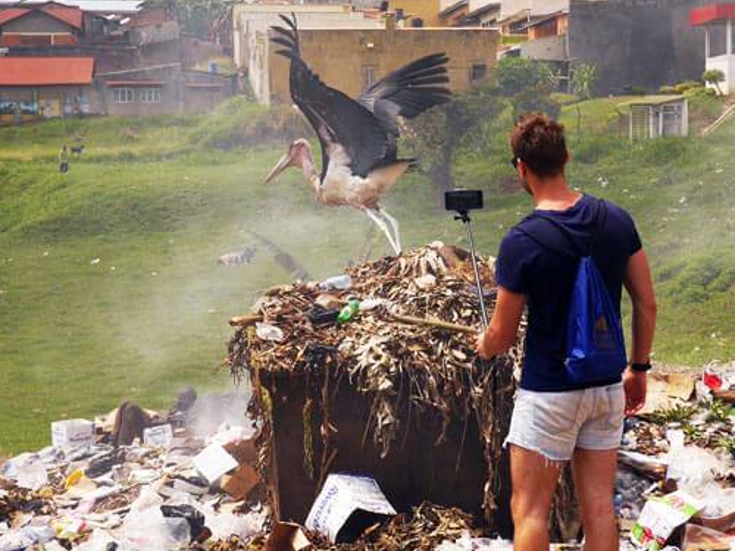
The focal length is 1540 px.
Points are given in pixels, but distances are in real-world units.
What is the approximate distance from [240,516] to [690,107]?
33359 millimetres

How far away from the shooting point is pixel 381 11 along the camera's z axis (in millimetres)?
59053

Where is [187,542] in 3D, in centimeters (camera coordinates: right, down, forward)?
(-89, 133, 761)

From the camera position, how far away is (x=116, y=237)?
1328 inches

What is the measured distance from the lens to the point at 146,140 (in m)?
45.3

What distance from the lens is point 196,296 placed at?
27.6m

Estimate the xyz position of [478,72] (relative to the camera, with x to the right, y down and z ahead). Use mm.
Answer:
(3242, -5933, 45028)

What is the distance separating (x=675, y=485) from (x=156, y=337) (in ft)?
57.2

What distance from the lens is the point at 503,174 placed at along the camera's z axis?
115 feet

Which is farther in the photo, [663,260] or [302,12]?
[302,12]

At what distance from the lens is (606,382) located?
5080mm

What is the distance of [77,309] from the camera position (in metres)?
27.6

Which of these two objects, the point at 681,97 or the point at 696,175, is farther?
the point at 681,97

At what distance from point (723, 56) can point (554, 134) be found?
42257 mm

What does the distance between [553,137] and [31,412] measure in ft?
46.3

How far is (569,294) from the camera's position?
5079 mm

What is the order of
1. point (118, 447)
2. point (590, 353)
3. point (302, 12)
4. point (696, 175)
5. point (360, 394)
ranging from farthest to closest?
point (302, 12), point (696, 175), point (118, 447), point (360, 394), point (590, 353)

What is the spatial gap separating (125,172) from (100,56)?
2260 cm

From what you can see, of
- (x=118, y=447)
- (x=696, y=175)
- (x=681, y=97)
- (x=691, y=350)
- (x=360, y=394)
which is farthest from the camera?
(x=681, y=97)

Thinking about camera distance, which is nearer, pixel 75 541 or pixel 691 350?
pixel 75 541

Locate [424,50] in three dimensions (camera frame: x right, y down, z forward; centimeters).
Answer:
(162, -645, 4414)

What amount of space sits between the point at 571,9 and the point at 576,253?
4717cm

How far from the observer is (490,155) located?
36.7 meters
